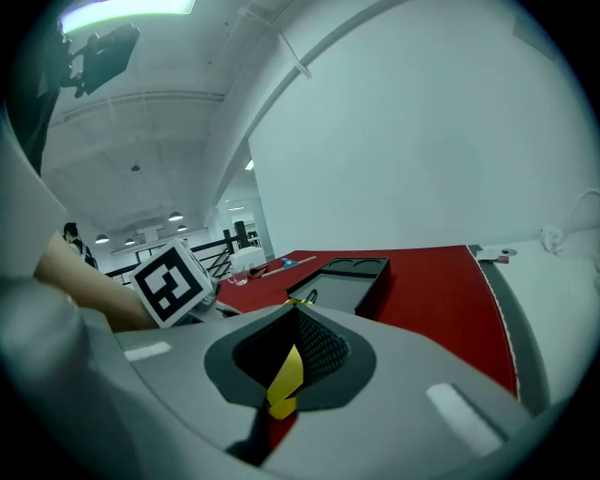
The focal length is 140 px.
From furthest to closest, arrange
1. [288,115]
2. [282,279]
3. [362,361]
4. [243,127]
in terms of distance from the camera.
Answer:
[243,127]
[288,115]
[282,279]
[362,361]

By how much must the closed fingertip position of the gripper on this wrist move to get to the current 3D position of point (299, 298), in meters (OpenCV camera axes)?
(0.003, 0.097, 0.233)

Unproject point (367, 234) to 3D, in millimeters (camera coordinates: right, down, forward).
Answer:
(349, -21, 697)

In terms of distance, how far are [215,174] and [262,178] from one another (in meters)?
2.06

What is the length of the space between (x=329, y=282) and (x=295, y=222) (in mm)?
799

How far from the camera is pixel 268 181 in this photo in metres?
1.28

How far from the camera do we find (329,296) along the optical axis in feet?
1.03

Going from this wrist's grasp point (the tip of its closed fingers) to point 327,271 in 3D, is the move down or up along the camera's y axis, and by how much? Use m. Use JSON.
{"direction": "down", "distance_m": 0.049}

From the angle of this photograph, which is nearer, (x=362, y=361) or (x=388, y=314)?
(x=362, y=361)

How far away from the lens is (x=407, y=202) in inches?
20.13

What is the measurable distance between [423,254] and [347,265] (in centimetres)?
34.2

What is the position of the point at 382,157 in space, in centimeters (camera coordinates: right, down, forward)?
(36.4, -36.5, 52.8)

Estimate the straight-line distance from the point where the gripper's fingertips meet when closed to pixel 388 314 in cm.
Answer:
27.9

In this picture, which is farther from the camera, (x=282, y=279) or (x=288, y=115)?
(x=288, y=115)

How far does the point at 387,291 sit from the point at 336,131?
0.79 m

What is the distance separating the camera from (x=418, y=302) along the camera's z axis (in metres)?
0.26

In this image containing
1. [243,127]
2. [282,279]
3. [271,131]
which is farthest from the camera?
[243,127]

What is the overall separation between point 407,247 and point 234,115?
7.511ft

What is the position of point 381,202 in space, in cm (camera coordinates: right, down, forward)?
(37.4, -17.2, 60.0)

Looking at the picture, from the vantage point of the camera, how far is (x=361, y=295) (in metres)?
0.28

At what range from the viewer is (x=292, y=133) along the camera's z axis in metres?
0.89

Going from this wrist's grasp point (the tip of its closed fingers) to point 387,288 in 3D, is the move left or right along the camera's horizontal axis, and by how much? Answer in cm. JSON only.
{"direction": "right", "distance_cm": 25.2}

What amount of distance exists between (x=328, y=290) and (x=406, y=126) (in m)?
0.69

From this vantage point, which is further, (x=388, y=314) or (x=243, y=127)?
(x=243, y=127)

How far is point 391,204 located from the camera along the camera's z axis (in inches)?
22.35

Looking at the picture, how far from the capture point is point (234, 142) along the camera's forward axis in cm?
157.1

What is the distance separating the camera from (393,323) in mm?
234
